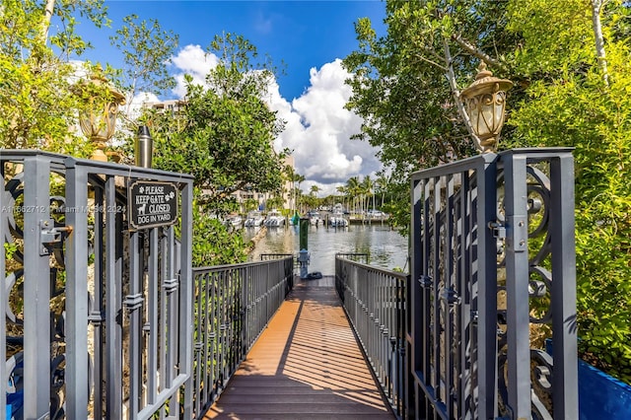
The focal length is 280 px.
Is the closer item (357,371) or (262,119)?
(357,371)

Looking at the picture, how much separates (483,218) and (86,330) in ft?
4.92

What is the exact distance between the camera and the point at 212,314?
2.43 meters

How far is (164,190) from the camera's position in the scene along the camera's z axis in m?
1.49

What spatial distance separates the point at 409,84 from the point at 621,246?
16.9 feet

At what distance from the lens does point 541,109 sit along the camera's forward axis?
2426 mm

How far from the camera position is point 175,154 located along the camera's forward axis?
5.01 meters

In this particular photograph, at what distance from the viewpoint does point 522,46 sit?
4957mm

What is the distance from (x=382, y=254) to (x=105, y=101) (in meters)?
17.5

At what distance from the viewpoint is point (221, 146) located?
5727 millimetres

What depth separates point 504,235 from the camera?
0.92m

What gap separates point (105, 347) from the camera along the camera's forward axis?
3.79 feet

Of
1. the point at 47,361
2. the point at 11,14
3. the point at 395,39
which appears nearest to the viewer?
the point at 47,361

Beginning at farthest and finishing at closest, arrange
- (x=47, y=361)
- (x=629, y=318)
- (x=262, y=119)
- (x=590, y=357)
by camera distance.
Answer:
(x=262, y=119)
(x=590, y=357)
(x=629, y=318)
(x=47, y=361)

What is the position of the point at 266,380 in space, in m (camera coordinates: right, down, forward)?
(-0.49, 1.70, 2.80)

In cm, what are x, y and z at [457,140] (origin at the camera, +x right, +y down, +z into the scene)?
(312, -152, 614)

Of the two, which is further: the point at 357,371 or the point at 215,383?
the point at 357,371

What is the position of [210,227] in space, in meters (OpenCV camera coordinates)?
(-1.61, 0.27, 4.31)

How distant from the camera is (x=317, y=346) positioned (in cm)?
360

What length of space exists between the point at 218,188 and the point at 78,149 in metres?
2.79

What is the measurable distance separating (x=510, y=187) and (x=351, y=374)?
2682mm

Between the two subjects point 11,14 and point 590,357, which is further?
point 11,14

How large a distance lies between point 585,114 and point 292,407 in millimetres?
3231
